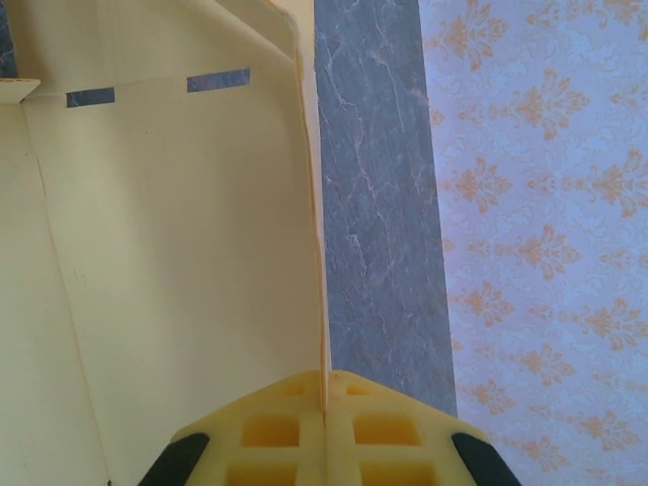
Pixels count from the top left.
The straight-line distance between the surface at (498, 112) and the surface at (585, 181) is 9.9 centimeters.
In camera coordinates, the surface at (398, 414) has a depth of 7.1 centimeters.
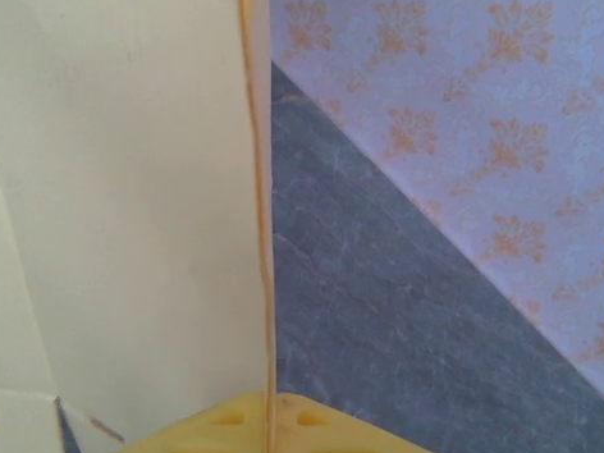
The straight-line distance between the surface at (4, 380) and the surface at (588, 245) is 46.3 centimeters.
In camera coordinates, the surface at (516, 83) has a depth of 41.6 centimeters.
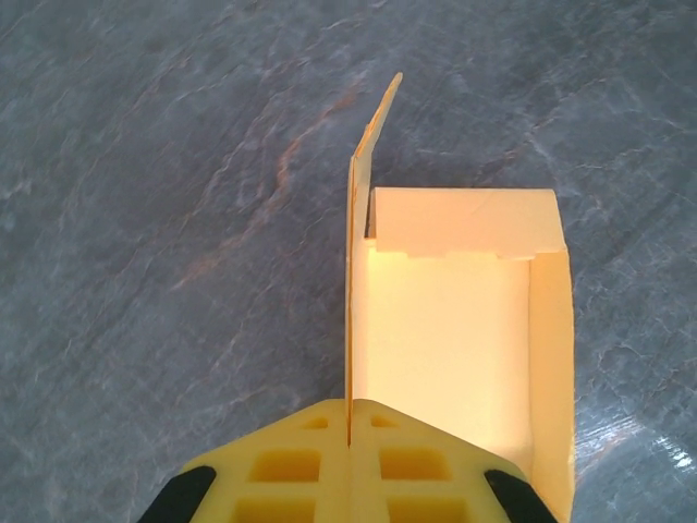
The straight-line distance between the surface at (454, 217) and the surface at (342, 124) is 9.8 centimeters.
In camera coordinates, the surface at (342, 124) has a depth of 27.0 centimeters.
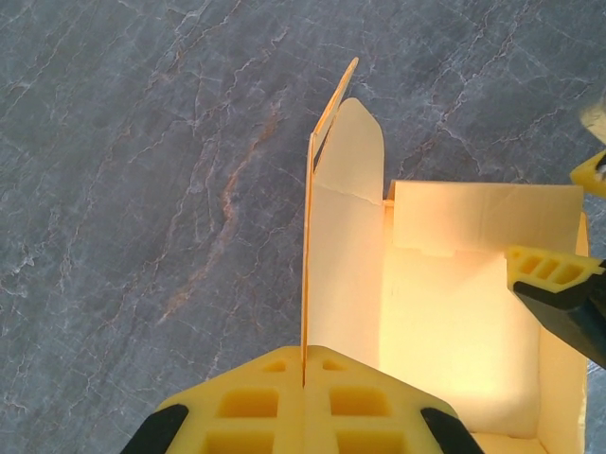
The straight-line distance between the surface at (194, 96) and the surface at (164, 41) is 5.0 centimeters.
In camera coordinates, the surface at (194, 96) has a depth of 27.1 centimeters.
